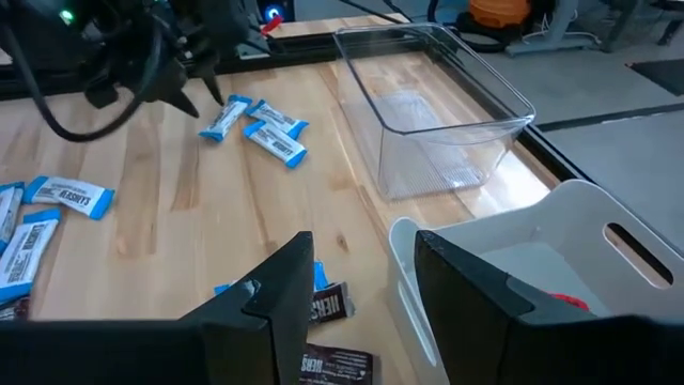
Operator: Could you estimate how far the spot at pixel (55, 265) is from the camera? A rough figure will do.
Robot: 0.31 m
Operator: Camera-to-spot at pixel (522, 114) range? A rough figure will do.
Robot: 0.36 m
Operator: Please determine whether the spot at pixel (33, 113) is closer to the camera than the spot at pixel (611, 105). True or false?
Robot: true
Operator: For this image, determine the depth of the spot at pixel (424, 152). A rough figure will do.
Robot: 0.33 m
Operator: If you measured from the camera, would the spot at pixel (469, 281) or the spot at pixel (406, 357) be closer?
Robot: the spot at pixel (469, 281)
Operator: Determine the distance from the spot at pixel (522, 114) to the spot at pixel (33, 113). A rough figure will do.
Robot: 0.62 m
Operator: how far apart the spot at pixel (611, 105) and the spot at pixel (406, 357)
A rough figure will do.
Robot: 2.68 m
